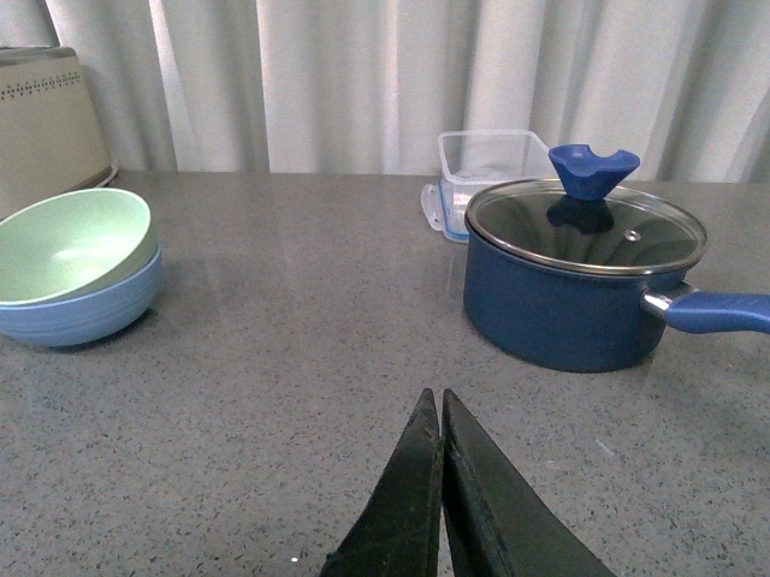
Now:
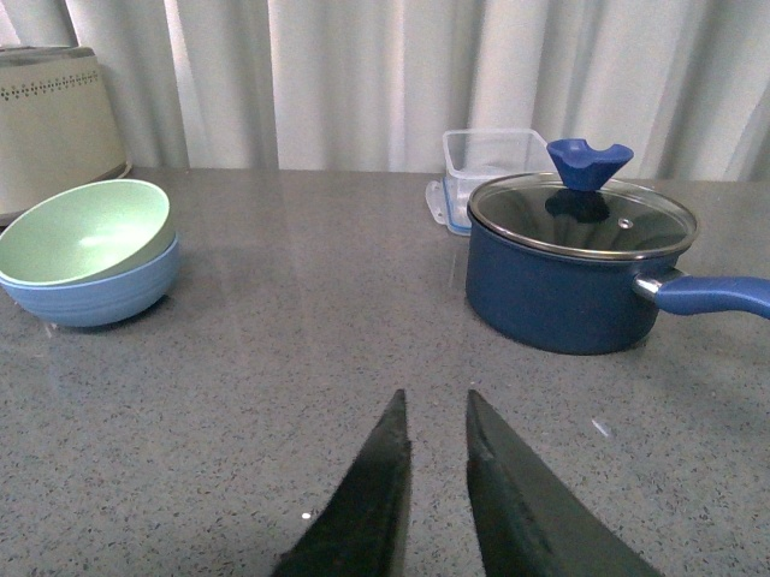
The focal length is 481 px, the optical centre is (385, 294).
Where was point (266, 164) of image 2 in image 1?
[256, 166]
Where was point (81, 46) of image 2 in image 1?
[62, 46]
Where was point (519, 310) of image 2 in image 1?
[520, 326]
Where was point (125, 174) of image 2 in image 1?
[109, 180]
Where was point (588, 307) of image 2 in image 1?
[594, 323]
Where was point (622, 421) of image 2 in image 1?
[631, 446]
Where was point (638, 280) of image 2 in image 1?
[646, 296]
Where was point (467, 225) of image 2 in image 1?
[464, 232]
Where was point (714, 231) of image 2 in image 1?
[717, 236]
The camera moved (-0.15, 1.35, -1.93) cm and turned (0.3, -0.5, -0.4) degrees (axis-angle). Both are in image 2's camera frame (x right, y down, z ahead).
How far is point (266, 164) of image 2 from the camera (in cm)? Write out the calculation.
Match in image 1: (256, 166)
Lens distortion: small
Without the rotation = (256, 166) rotated by (-0.3, 0.5, 0.4) degrees = (262, 168)
Parallax in x = 262 - 266 = -4 px, too small to triangulate
Depth by eye ≈ 81.0 cm
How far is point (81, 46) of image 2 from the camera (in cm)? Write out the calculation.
Match in image 1: (62, 46)
Lens distortion: small
Without the rotation = (62, 46) rotated by (-0.3, 0.5, 0.4) degrees = (71, 48)
Parallax in x = 71 - 81 = -10 px
Pixels from centre = 71 - 385 = -314 px
Depth = (focal length * move right - pixels from centre * move ahead) / parallax = (481 * (-0.15) - (-314) * (-1.93)) / (-10) = (-72.15 - 606.02) / (-10) = -678.17 / (-10) = 67.8 cm
